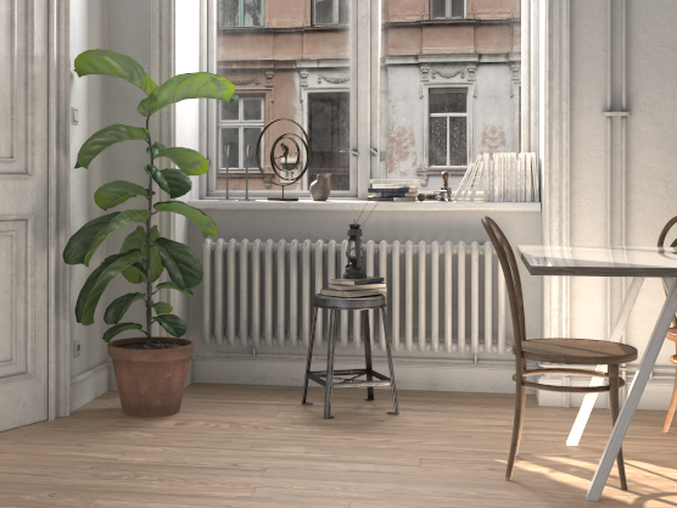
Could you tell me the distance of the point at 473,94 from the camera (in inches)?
221

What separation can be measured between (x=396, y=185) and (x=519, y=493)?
2.08m

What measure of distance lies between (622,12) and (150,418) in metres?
2.82

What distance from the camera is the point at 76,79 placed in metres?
4.92

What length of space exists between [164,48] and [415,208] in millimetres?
1479

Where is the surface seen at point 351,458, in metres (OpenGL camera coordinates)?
(0.05, -0.77, -4.14)

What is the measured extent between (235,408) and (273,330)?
1.98 feet

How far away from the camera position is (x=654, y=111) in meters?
5.02

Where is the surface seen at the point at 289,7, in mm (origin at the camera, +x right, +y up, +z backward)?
(-263, 1314, -5696)

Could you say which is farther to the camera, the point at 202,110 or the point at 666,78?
the point at 202,110

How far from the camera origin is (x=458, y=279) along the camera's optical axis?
527 cm

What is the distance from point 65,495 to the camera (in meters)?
3.62

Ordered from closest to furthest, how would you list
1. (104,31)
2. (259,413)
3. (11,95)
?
(11,95)
(259,413)
(104,31)

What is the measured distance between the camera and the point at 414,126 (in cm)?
566

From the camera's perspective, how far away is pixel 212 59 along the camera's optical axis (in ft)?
18.8

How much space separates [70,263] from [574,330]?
233 centimetres

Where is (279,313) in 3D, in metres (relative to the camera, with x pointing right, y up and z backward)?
(-0.29, -0.29, -5.38)

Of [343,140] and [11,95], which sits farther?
[343,140]

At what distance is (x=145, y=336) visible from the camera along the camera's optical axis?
5383 mm

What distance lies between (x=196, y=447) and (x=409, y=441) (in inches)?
33.7

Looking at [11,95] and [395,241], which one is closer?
[11,95]

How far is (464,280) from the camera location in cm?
527

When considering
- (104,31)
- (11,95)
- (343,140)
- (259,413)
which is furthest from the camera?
(343,140)
